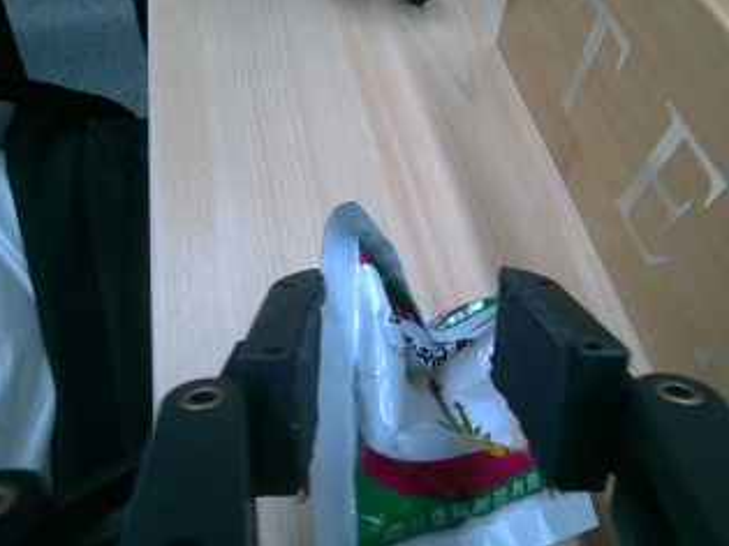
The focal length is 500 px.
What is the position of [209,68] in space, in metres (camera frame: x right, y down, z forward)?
(-0.064, -0.085, 0.208)

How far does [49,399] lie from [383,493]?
0.157m

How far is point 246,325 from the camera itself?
0.493 feet

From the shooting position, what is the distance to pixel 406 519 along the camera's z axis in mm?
90

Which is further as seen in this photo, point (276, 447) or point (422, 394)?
point (422, 394)

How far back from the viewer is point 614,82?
0.140 m

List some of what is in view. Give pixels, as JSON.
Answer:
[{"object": "crumpled sachet", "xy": [424, 436]}]

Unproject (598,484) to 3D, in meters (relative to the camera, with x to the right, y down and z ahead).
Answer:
(0.034, 0.031, 0.073)

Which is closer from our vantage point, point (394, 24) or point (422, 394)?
point (422, 394)

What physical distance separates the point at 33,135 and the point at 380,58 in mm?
183

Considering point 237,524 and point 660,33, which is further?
point 660,33

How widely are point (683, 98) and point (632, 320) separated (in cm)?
6.4

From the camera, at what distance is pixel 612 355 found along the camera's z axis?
6.7 centimetres

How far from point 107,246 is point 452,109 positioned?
6.48 inches

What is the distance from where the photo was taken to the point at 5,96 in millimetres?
242

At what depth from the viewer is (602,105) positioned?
0.483 ft

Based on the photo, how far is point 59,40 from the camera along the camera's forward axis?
1113 millimetres

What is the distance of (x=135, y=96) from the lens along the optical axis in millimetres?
1023
